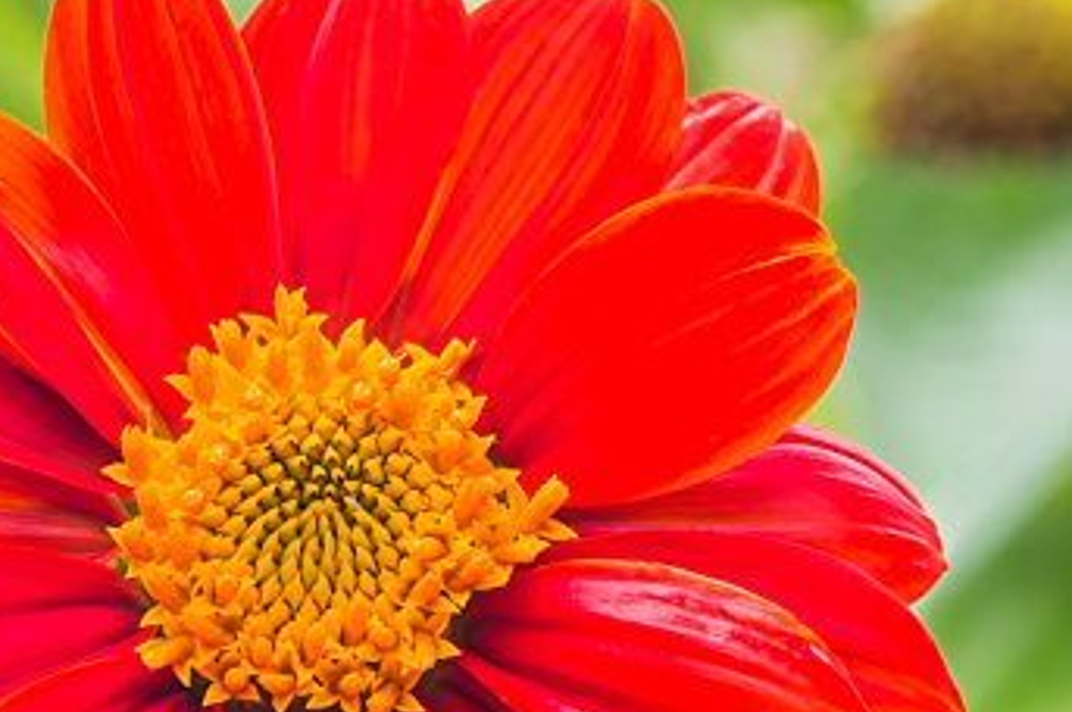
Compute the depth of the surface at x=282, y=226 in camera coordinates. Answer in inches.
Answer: ~8.7 inches.
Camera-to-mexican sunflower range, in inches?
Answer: ~8.8 inches.
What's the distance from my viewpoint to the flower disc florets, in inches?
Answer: ~8.8 inches.
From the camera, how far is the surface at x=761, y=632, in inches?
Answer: ~8.1 inches.
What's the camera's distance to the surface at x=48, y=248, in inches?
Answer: ~8.6 inches.
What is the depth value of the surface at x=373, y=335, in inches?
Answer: ~8.9 inches.
